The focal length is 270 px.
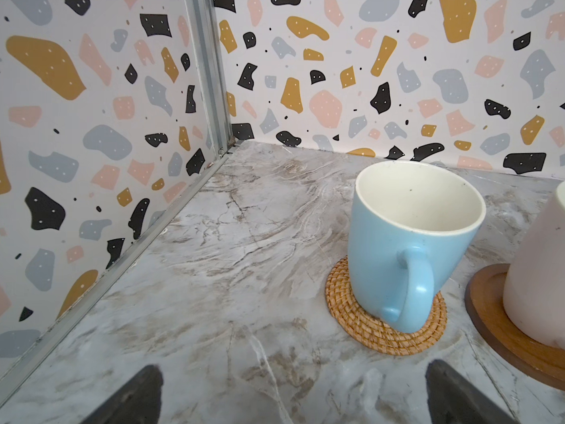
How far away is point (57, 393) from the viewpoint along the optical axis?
0.641 ft

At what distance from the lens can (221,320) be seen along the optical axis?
0.234 meters

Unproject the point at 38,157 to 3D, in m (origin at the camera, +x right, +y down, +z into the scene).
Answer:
(-0.232, -0.048, 0.268)

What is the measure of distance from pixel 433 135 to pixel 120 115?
0.466m

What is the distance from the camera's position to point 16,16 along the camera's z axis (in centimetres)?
24.5

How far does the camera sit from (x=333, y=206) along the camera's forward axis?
1.168 ft

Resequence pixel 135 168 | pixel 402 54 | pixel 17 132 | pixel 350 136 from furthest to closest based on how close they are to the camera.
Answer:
pixel 350 136
pixel 402 54
pixel 135 168
pixel 17 132

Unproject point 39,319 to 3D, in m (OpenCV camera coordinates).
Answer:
(-0.248, 0.103, 0.279)

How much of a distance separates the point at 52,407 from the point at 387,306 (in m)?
0.249

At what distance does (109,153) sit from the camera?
1.105 feet

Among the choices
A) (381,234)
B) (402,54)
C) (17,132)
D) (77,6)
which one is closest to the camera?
(381,234)

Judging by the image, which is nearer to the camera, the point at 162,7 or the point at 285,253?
the point at 285,253

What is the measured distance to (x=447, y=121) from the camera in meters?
0.434

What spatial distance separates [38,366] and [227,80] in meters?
0.452

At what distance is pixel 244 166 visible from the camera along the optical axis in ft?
1.455

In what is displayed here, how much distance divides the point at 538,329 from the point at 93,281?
17.64 inches

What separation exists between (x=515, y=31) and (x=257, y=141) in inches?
16.40

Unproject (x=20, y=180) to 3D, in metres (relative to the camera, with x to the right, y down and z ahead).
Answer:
(-0.238, -0.026, 0.255)

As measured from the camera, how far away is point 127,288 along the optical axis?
0.869ft

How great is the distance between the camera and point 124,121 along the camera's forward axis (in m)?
0.353

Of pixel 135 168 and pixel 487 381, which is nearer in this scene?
pixel 487 381

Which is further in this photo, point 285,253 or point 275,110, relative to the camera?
point 275,110

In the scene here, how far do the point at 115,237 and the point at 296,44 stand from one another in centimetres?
37.6
